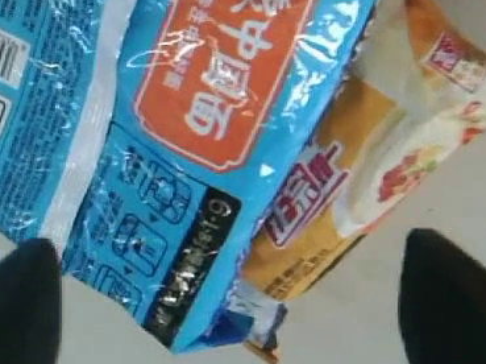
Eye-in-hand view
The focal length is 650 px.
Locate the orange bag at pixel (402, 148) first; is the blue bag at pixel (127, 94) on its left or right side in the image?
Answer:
Left.
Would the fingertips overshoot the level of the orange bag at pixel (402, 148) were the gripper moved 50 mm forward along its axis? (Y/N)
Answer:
N.
